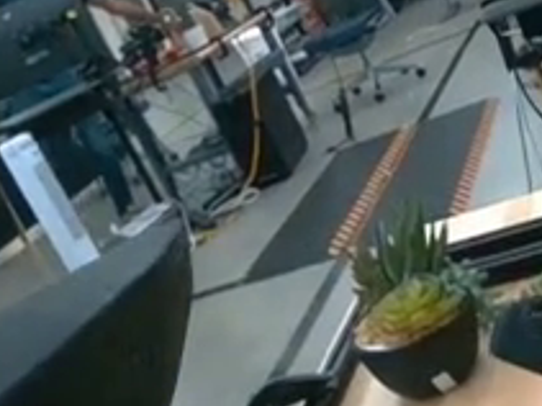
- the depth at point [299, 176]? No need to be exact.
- about 441 centimetres
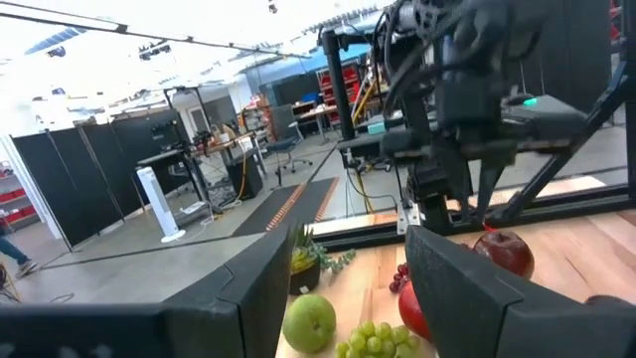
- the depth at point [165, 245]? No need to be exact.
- about 356 centimetres
